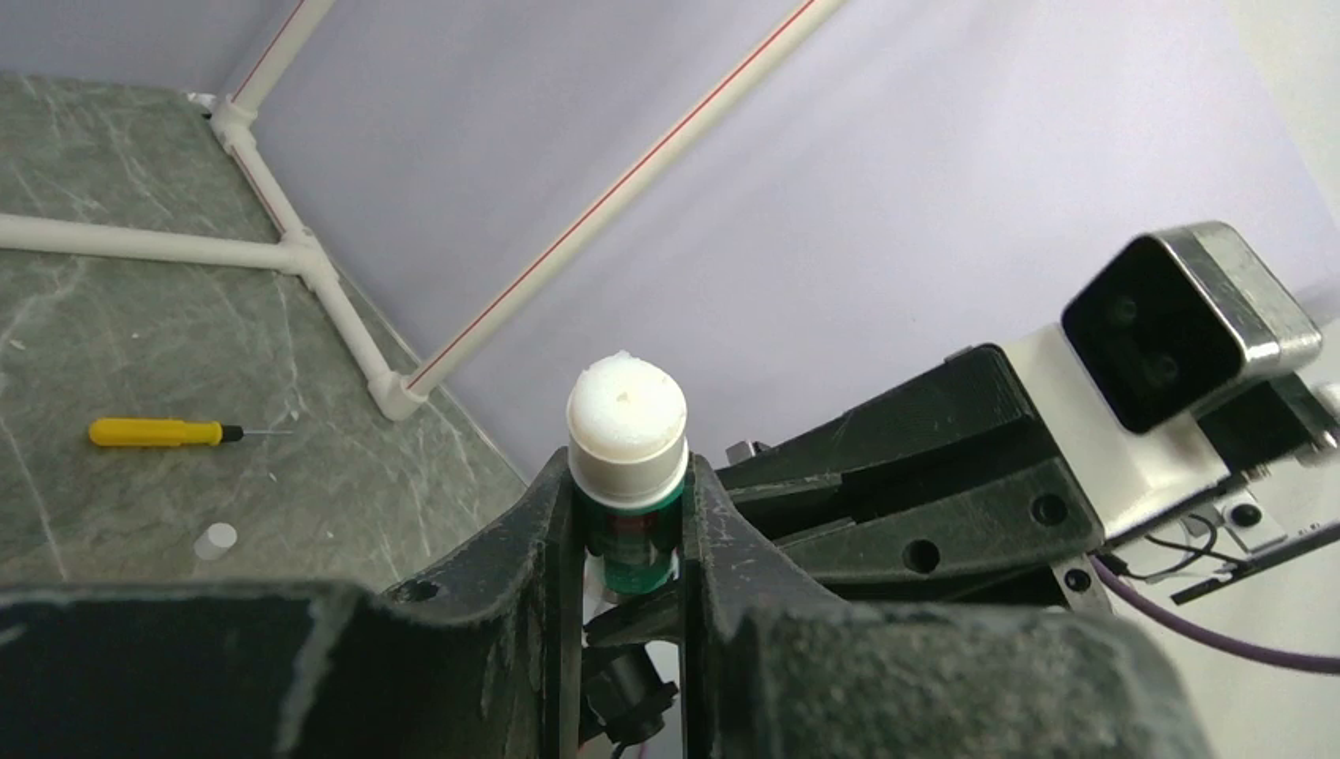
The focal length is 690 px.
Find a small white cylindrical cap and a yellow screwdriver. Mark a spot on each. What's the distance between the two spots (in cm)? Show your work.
Small white cylindrical cap: pixel (626, 402), depth ≈ 9.9 cm
Yellow screwdriver: pixel (114, 434), depth ≈ 47.4 cm
Offset in the image plane ≈ 38.4 cm
Depth offset = 47.4 − 9.9 = 37.5 cm
Distance = √(offset in the image plane² + depth offset²) = √(38.4² + 37.5²) = 53.7 cm
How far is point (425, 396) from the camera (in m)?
0.705
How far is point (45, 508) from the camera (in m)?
0.428
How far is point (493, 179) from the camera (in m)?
0.778
